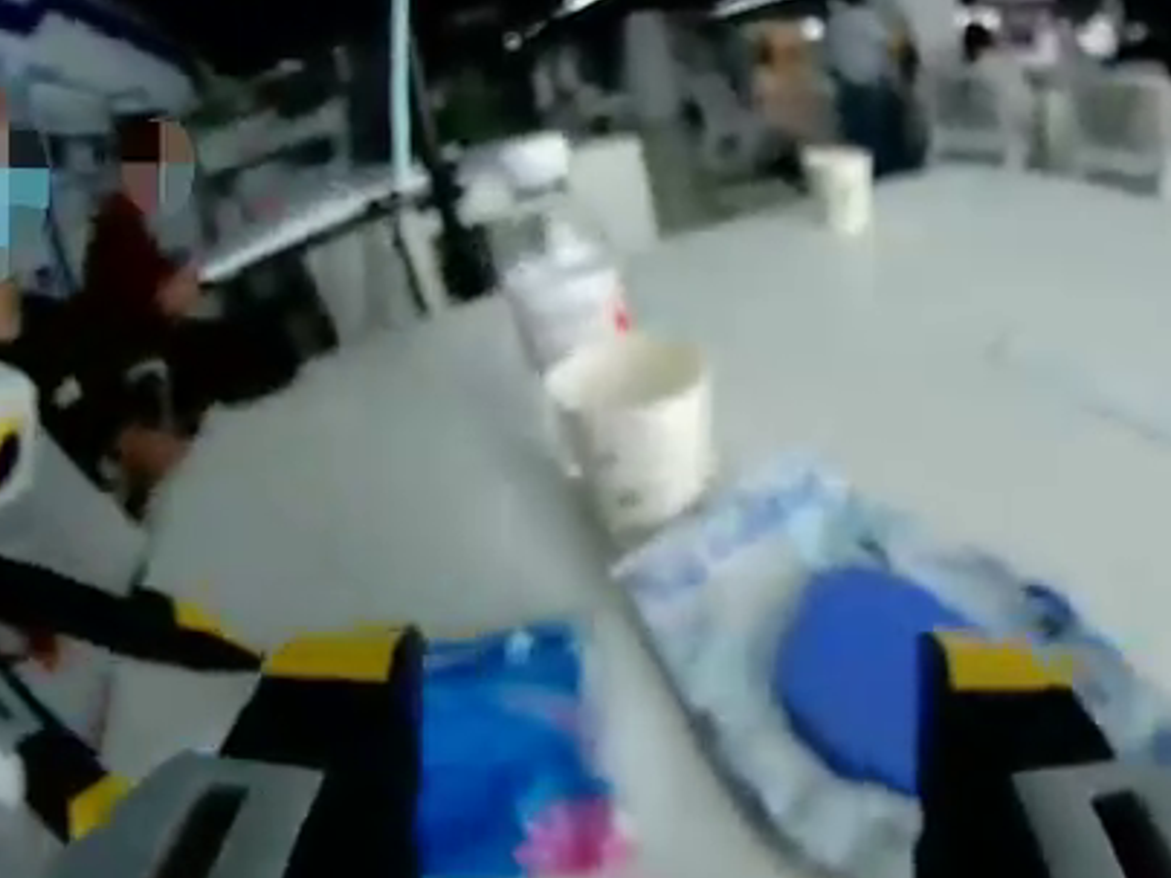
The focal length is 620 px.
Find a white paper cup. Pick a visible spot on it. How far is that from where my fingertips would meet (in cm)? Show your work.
Where the fingertips would meet: at (709, 616), depth: about 12.8 cm
White paper cup: at (615, 427), depth: about 23.0 cm
Ahead = object depth - fingertip depth = 23.0 - 12.8 = 10.2 cm
Right of the fingertips: about -2.7 cm
Down from the fingertips: about -3.2 cm
Total distance = sqrt(ahead^2 + right^2 + down^2) = sqrt(10.2^2 + (-2.7)^2 + (-3.2)^2) = 11.0 cm
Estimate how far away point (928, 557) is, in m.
0.220
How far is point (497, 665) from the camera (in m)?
0.196
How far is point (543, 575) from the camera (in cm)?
26.5
